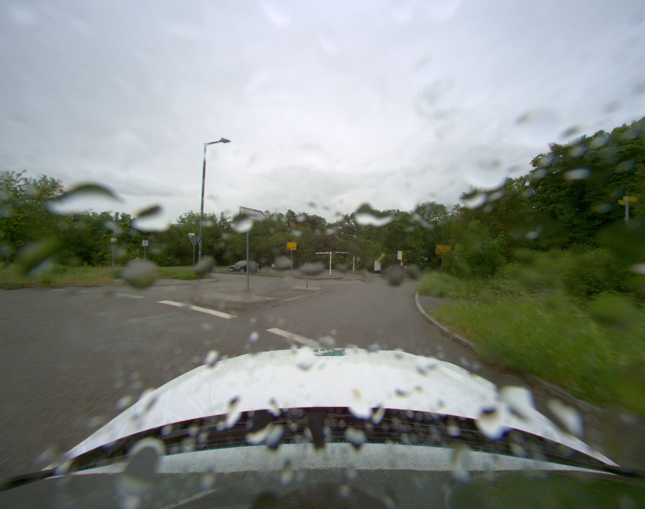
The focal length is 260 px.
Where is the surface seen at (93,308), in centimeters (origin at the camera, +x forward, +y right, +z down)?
(645, -579, 133)

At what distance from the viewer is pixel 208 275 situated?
54.4 ft

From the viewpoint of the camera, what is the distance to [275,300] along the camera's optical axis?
7.83m

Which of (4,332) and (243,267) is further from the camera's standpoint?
(243,267)

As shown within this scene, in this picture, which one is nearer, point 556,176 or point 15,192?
point 15,192

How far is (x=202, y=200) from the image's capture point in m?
15.6

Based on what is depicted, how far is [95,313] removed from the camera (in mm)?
5987

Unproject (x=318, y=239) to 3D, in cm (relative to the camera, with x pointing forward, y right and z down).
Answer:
(4157, -70, -247)

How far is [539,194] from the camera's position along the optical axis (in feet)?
96.3

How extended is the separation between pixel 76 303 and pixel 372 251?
1453 inches

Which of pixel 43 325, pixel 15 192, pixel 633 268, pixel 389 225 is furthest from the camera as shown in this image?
pixel 389 225

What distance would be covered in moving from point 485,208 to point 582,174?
64.7 feet

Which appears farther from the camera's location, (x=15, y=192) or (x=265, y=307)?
(x=15, y=192)

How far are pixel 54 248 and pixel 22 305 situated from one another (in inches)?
1436

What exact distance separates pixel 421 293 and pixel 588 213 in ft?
93.5

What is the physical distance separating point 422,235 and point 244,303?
77.9 meters

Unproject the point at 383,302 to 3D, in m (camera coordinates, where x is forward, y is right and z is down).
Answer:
(8.85, 2.08, 1.63)

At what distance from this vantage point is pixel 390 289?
45.3 feet

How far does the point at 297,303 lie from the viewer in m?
7.99

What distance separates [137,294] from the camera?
8.42 meters

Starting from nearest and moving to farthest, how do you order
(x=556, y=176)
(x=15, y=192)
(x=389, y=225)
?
(x=15, y=192) → (x=556, y=176) → (x=389, y=225)

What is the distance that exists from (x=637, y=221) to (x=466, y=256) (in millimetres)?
5395

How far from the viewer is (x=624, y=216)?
8.13 meters
